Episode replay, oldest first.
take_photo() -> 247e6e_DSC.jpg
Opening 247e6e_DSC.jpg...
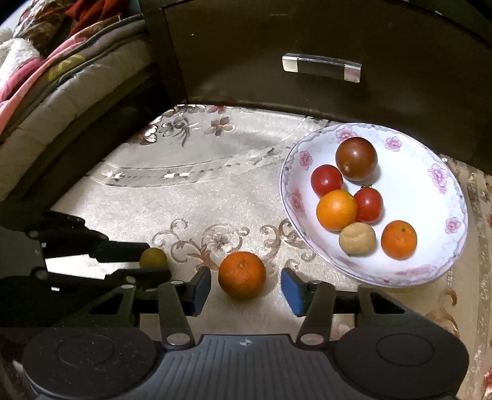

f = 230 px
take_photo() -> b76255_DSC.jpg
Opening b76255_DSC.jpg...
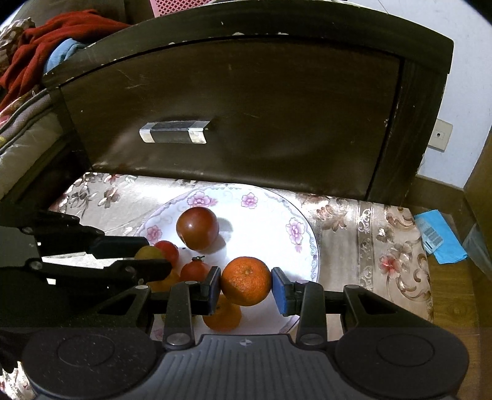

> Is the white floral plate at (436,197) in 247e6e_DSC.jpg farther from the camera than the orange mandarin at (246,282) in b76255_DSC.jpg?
yes
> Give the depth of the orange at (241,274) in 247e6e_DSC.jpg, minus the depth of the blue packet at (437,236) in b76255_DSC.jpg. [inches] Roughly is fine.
-15 inches
